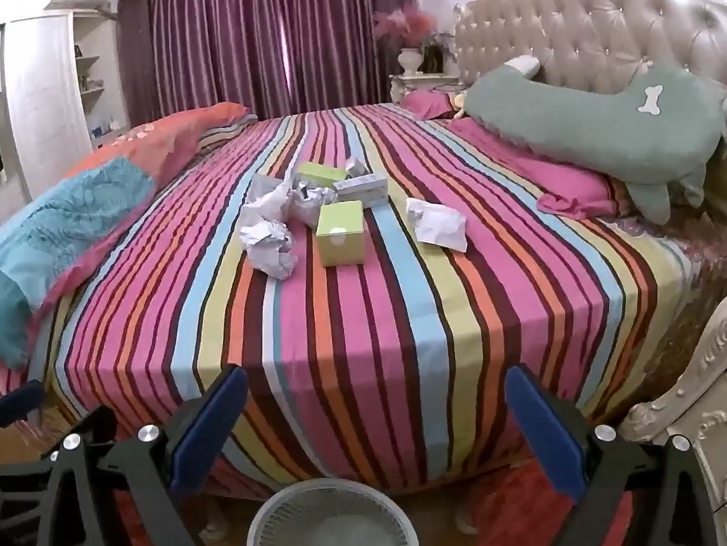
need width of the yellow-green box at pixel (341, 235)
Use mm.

approximately 57 millimetres

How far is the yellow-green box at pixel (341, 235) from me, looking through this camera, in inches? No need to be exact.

approximately 14 inches

